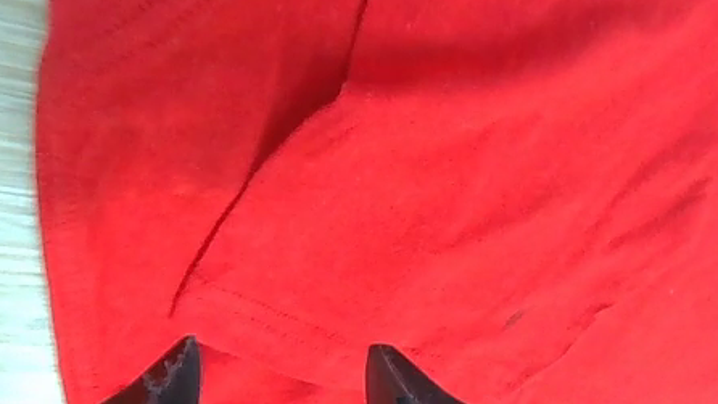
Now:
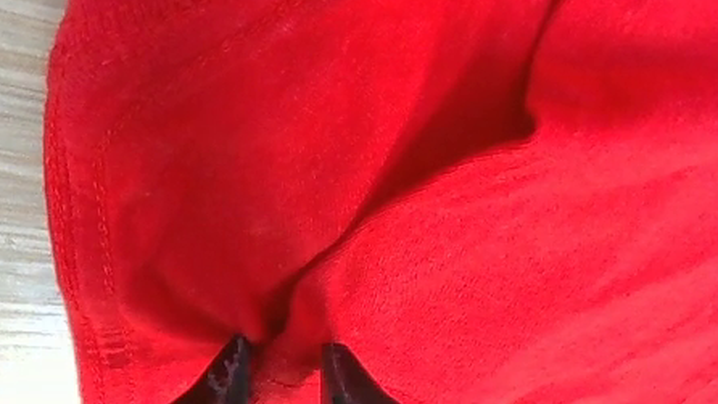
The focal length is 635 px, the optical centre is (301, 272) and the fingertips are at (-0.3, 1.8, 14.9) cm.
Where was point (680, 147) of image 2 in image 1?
[470, 116]
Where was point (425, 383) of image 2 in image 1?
[332, 318]
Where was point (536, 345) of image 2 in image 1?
[415, 284]
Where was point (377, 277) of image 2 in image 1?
[276, 224]
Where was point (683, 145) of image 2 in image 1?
[472, 115]
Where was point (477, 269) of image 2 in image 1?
[352, 216]
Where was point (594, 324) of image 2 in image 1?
[462, 267]
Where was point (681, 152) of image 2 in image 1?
[470, 117]
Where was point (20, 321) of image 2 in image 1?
[21, 263]
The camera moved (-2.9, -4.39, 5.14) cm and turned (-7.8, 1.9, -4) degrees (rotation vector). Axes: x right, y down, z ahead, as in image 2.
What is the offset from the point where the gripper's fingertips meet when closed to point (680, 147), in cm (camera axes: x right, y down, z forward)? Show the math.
Same point in image 1: (470, 116)
Lens distortion: small
Corrected for the turn = (470, 116) rotated by (7.8, -1.9, 4) degrees = (468, 35)
Shift in x = 468 - 680 = -212 px
Pixels from centre = 468 - 301 = 167 px
Depth = (focal length * move right - pixels from centre * move ahead) / shift = (635 * (-2.9) - 167 * 5.14) / (-212) = (-1841.5 - 858.38) / (-212) = -2699.88 / (-212) = 12.7 cm
Right of the camera = (x - centre x) * depth / focal length = (680 - 301) * 12.7 / 635 = 7.6 cm
Down from the camera = (y - centre y) * depth / focal length = (147 - 272) * 12.7 / 635 = -2.5 cm
From the fingertips = (right, down, depth) - fingertips = (7.6, -2.5, 12.7) - (-0.3, 1.8, 14.9) = (7.9, -4.3, -2.2) cm
Between the fingers? no
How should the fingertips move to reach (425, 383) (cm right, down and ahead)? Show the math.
Same point in image 1: (332, 318)
Lens distortion: small
Corrected for the turn = (332, 318) rotated by (7.8, -1.9, 4) degrees = (311, 233)
Shift in y = 233 - 383 = -150 px
Pixels from centre = 233 - 272 = -39 px
Depth = (focal length * move down - pixels from centre * move ahead) / shift = (635 * (-4.39) - (-39) * 5.14) / (-150) = (-2787.65 - (-200.46)) / (-150) = -2587.19 / (-150) = 17.2 cm
Right of the camera = (x - centre x) * depth / focal length = (425 - 301) * 17.2 / 635 = 3.4 cm
Down from the camera = (y - centre y) * depth / focal length = (383 - 272) * 17.2 / 635 = 3.0 cm
From the fingertips = (right, down, depth) - fingertips = (3.4, 3.0, 17.2) - (-0.3, 1.8, 14.9) = (3.7, 1.2, 2.3) cm
Between the fingers? no
